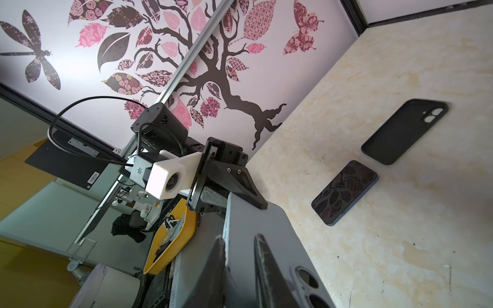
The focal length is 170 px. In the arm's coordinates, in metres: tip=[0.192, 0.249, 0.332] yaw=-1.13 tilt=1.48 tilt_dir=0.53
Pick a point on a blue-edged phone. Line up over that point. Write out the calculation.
Blue-edged phone: pixel (345, 192)
Going straight down, the gripper lands at: (287, 272)
Gap right in the picture ≈ 0.034 m
Gap up in the picture ≈ 0.212 m
Picture right, in the arm's axes = (cos(yaw), sin(yaw)) = (cos(-1.13), sin(-1.13)) = (0.427, -0.904)
Picture up, in the arm's axes = (-sin(yaw), cos(yaw)) = (0.904, 0.427)
Move = gap right × picture right + gap up × picture up = 0.034 × (0.427, -0.904) + 0.212 × (0.904, 0.427) = (0.206, 0.060) m
New position = tip + move = (0.192, 0.249) + (0.206, 0.060) = (0.398, 0.309) m
Length of the move = √(0.206² + 0.060²) = 0.215 m
Lined up before the move (within 0.02 m)? 0.215 ≥ 0.02, so no
